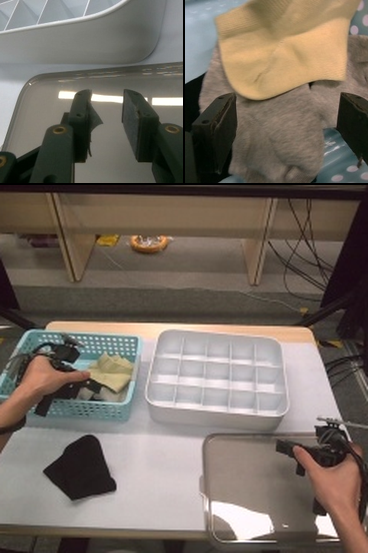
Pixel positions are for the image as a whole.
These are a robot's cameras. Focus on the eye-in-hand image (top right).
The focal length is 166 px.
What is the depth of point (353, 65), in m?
0.15
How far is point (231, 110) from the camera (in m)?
0.09
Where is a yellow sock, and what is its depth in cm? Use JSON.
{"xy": [284, 49], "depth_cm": 12.3}
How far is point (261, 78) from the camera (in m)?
0.12
